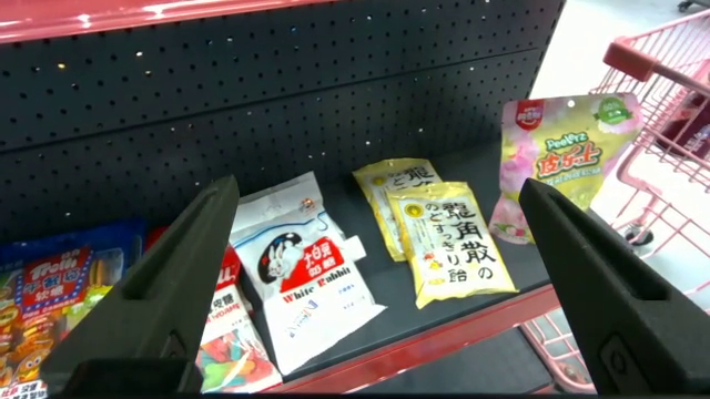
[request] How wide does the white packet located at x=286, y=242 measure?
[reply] about 0.122 m
